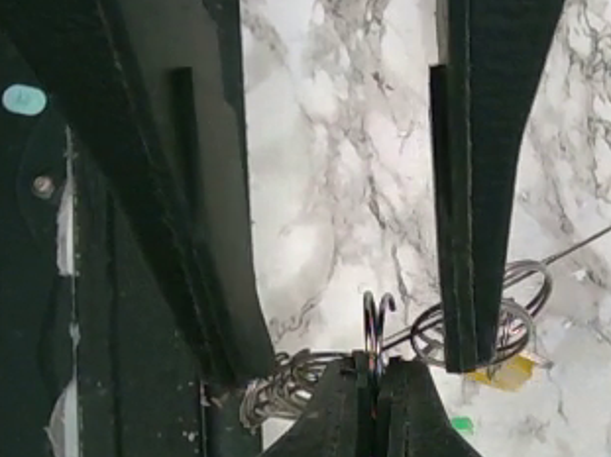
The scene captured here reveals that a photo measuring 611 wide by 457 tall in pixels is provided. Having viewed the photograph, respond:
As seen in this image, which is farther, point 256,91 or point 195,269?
point 256,91

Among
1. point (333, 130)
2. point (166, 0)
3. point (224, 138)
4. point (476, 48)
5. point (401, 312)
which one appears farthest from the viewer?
point (333, 130)

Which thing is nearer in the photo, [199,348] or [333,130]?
[199,348]

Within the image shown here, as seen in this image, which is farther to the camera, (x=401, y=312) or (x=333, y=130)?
(x=333, y=130)

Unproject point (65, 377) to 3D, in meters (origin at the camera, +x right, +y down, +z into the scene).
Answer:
(-0.123, 0.078, 0.415)

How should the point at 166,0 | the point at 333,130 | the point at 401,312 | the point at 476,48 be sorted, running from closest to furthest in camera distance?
the point at 476,48, the point at 166,0, the point at 401,312, the point at 333,130

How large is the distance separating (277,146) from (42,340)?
0.160 metres

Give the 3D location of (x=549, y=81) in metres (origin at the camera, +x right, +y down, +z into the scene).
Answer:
(0.138, -0.084, 0.428)

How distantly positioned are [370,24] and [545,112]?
0.364 feet

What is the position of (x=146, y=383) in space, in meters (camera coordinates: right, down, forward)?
(-0.082, 0.081, 0.414)

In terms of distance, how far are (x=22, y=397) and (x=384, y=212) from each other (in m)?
0.210

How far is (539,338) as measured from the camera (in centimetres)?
39.7

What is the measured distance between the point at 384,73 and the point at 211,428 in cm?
21.5

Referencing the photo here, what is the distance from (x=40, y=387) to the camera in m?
0.415

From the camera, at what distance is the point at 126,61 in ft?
0.316

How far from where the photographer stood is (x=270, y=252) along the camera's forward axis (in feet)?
1.382

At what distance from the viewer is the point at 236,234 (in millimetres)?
134

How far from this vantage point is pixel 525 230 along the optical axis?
0.411 m

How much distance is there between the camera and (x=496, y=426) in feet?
1.278

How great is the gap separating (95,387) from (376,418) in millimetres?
332

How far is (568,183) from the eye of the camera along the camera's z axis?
16.30 inches

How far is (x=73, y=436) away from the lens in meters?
0.408
